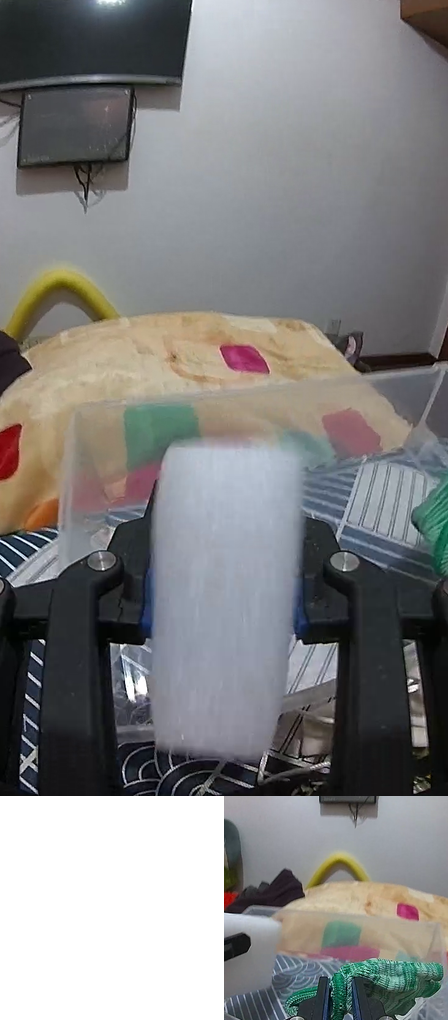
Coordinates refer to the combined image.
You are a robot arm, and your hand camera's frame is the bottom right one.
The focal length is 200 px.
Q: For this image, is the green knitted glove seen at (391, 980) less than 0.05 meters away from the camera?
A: Nope
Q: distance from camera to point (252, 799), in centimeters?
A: 137.6 centimeters
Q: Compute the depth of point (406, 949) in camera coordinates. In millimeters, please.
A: 228 millimeters
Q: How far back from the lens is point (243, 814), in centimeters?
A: 144.7 centimeters
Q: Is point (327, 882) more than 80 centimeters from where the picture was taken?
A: Yep
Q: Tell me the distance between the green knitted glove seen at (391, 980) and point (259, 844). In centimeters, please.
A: 170.1 centimeters
